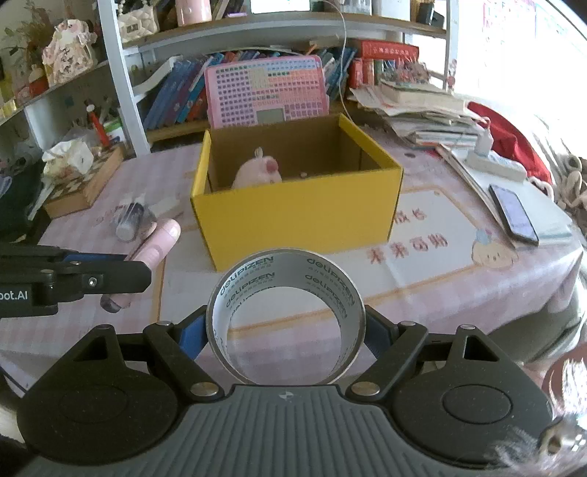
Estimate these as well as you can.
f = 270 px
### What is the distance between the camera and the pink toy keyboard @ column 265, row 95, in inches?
25.4

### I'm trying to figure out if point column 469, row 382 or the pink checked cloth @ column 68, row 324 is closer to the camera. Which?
point column 469, row 382

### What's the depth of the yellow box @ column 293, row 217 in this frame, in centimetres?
30.8

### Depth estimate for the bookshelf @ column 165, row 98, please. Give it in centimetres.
66.1

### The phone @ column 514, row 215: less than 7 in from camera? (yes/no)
No.

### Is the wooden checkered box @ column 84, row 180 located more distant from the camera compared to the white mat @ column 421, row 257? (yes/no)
Yes.

